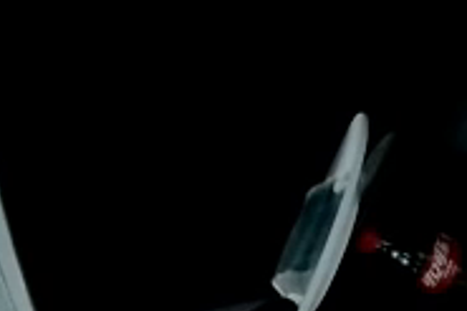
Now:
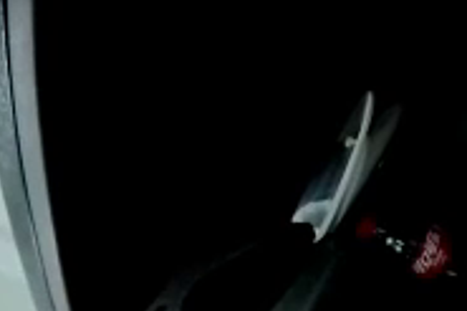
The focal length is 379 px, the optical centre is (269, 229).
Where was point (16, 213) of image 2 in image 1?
out of view
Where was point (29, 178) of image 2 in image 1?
out of view
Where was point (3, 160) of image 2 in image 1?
out of view
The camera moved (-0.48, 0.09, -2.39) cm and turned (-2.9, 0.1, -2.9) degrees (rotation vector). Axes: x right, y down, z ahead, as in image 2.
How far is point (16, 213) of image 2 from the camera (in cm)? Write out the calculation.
Same point in image 1: out of view, so can't triangulate
Depth ≈ 17.3 cm
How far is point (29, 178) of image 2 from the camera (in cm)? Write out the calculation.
Same point in image 1: out of view, so can't triangulate
Depth ≈ 15.4 cm
